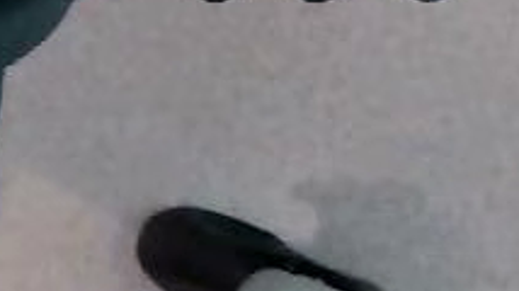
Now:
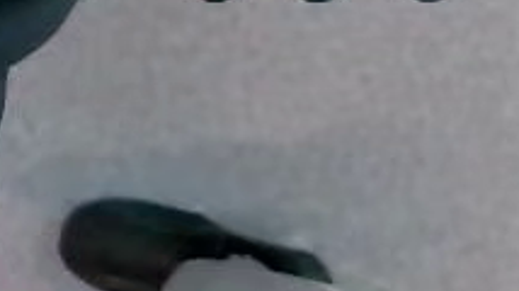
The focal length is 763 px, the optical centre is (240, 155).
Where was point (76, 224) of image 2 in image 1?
[154, 227]
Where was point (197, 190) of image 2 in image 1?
[272, 207]
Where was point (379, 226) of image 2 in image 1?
[447, 265]
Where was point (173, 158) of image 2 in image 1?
[253, 174]
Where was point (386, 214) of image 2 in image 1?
[455, 254]
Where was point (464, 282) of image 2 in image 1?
out of view
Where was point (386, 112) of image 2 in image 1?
[466, 155]
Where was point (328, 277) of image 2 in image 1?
out of view
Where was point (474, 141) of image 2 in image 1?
out of view
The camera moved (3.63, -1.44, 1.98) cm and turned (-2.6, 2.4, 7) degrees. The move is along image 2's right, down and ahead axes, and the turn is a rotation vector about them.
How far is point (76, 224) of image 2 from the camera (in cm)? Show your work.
Same point in image 1: (154, 227)
Lens distortion: small
With the camera's turn undone = (154, 227) rotated by (2.6, -2.4, -7) degrees = (129, 204)
Shift in x = 129 - 76 = 53 px
Pixels from centre = 129 - 240 = -111 px
Depth = (focal length * move right - pixels from centre * move ahead) / shift = (763 * 3.63 - (-111) * 1.98) / 53 = (2769.69 - (-219.78)) / 53 = 2989.47 / 53 = 56.4 cm
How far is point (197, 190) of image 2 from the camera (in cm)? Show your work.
Same point in image 1: (272, 207)
Lens distortion: small
With the camera's turn undone = (272, 207) rotated by (2.6, -2.4, -7) degrees = (244, 170)
Shift in x = 244 - 197 = 47 px
Pixels from centre = 244 - 240 = 4 px
Depth = (focal length * move right - pixels from centre * move ahead) / shift = (763 * 3.63 - 4 * 1.98) / 47 = (2769.69 - 7.92) / 47 = 2761.77 / 47 = 58.8 cm
